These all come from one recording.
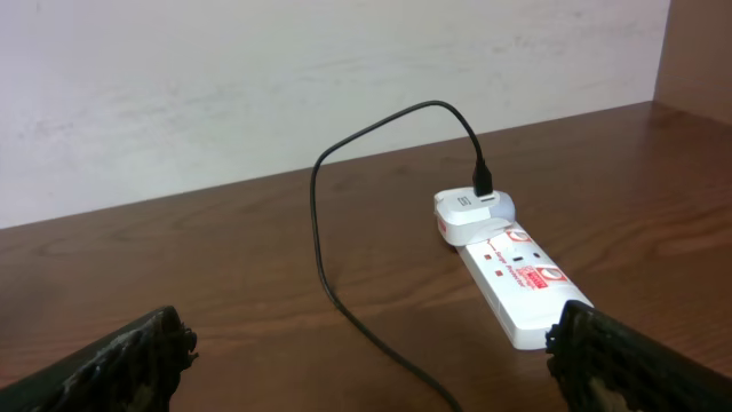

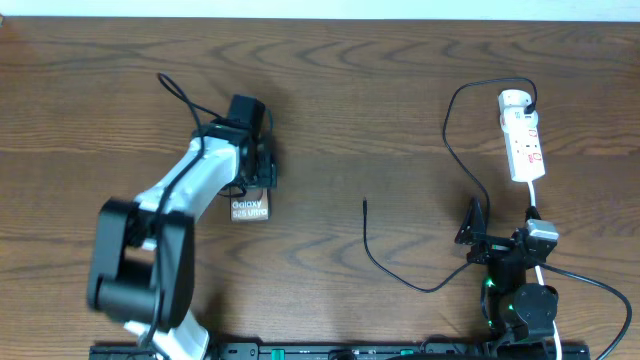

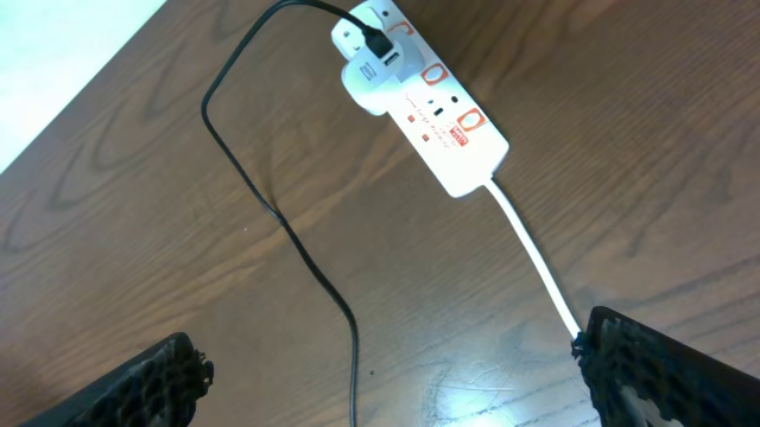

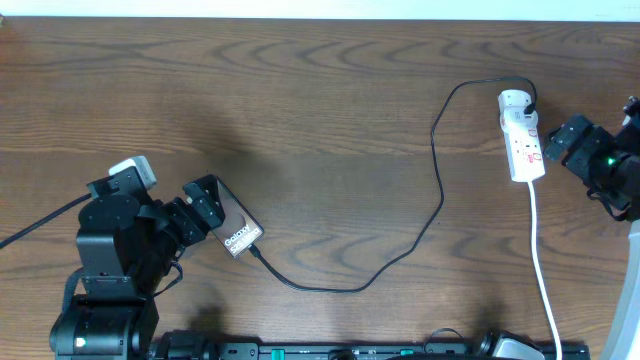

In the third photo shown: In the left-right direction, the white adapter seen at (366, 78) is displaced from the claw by 1.0 cm to the left.
